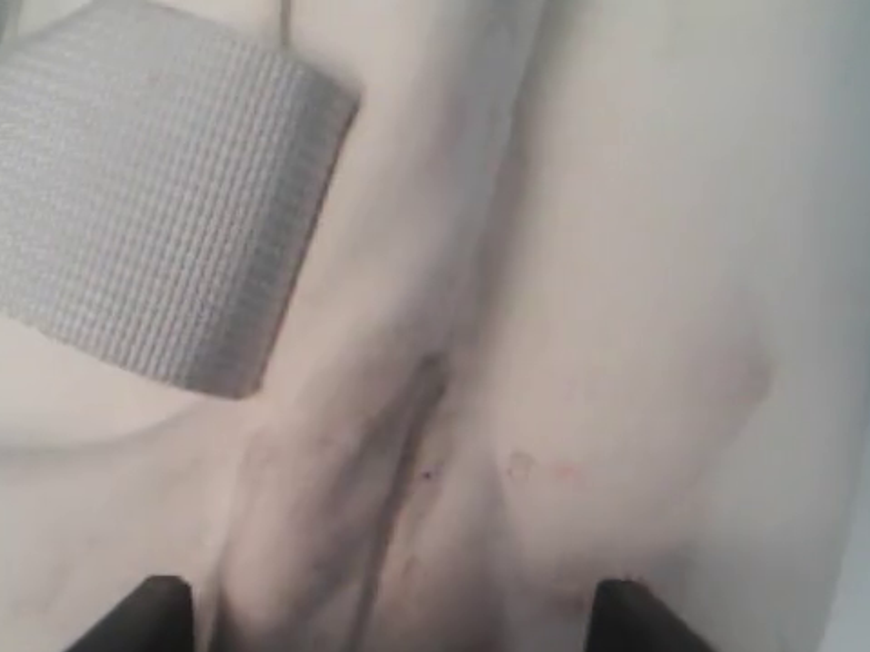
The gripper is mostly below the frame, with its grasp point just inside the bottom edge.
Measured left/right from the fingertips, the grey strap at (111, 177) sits 1.3 inches to the left.
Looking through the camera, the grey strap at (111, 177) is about 4.0 inches away.
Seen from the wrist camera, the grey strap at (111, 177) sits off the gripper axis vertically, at 2.3 inches up.
